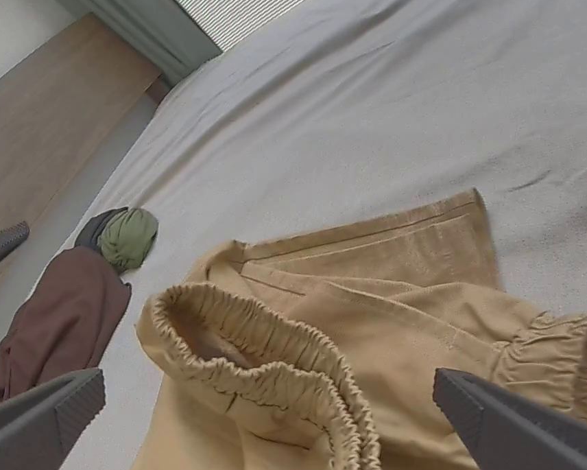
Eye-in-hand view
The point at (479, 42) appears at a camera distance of 303 mm.
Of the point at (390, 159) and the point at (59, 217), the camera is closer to the point at (390, 159).
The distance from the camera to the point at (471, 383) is 85 mm.
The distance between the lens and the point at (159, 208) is 571 mm.
